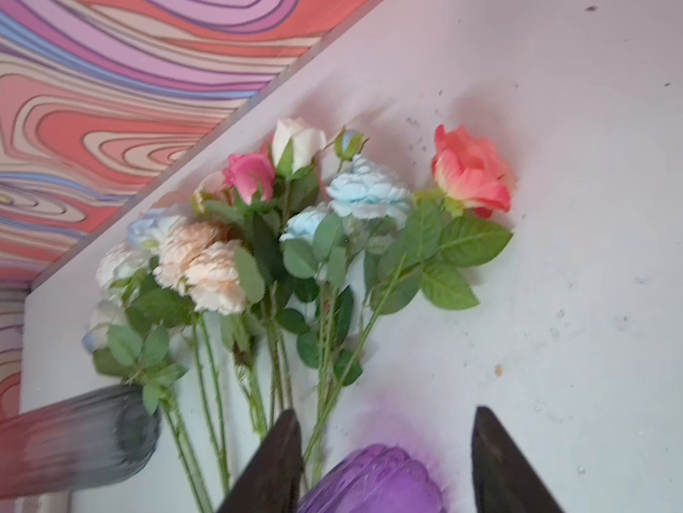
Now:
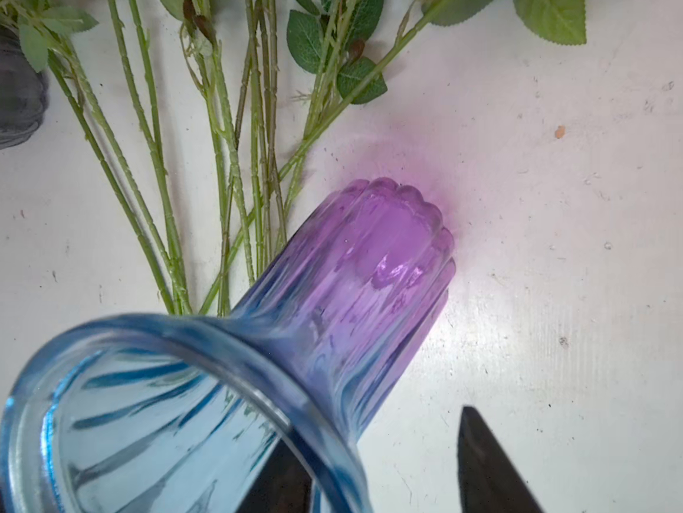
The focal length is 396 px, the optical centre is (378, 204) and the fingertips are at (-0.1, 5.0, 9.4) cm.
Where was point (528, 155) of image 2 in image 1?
[482, 396]
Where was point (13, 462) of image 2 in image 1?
out of view
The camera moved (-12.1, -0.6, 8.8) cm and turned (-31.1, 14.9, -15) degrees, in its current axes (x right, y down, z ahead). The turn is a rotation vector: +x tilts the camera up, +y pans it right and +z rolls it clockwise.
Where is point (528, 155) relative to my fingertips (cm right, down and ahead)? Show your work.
In image 1: (482, 396)
Lens distortion: small
Without the rotation = (482, 396) rotated by (31.1, -14.9, 15) degrees = (350, 172)
Disparity in x = 350 − 528 = -178 px
Pixels from centre = 350 − 378 = -28 px
Depth = (focal length × move right − pixels from centre × move ahead) ÷ disparity = (396 × (-12.1) − (-28) × 8.8) ÷ (-178) = (-4791.6 − (-246.4)) ÷ (-178) = -4545.2 ÷ (-178) = 25.5 cm
Right of the camera ≈ 9.7 cm
Down from the camera ≈ -2.9 cm
From the fingertips = (right, down, depth) − fingertips = (9.7, -2.9, 25.5) − (-0.1, 5.0, 9.4) = (9.8, -7.9, 16.1) cm
Would closing now pinch that exact spot? no
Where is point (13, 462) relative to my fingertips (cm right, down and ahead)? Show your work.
In image 1: out of view, so can't triangulate
Depth ≈ 9.8 cm
Right of the camera ≈ -9.1 cm
Down from the camera ≈ 6.0 cm
From the fingertips = (right, down, depth) − fingertips = (-9.1, 6.0, 9.8) − (-0.1, 5.0, 9.4) = (-9.0, 1.0, 0.4) cm
Would closing now pinch that exact spot? no
